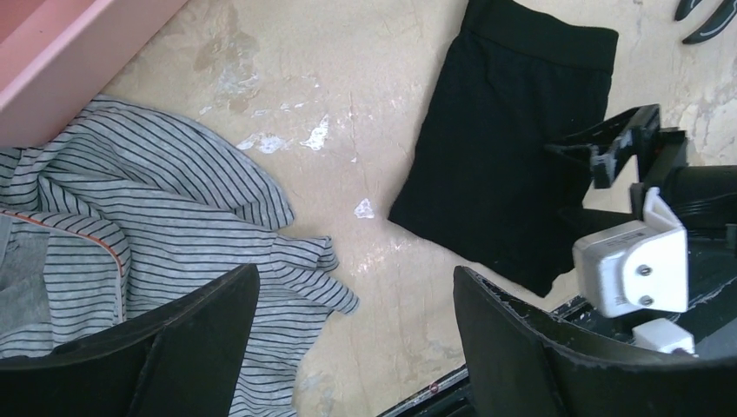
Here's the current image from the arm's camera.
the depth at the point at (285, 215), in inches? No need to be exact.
11 inches.
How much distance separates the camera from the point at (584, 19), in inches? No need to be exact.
14 inches.
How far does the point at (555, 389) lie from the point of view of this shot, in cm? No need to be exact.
7 centimeters.
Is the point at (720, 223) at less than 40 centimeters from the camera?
Yep.
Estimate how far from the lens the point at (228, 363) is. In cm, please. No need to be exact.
12 centimeters.
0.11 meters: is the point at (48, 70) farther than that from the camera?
Yep.
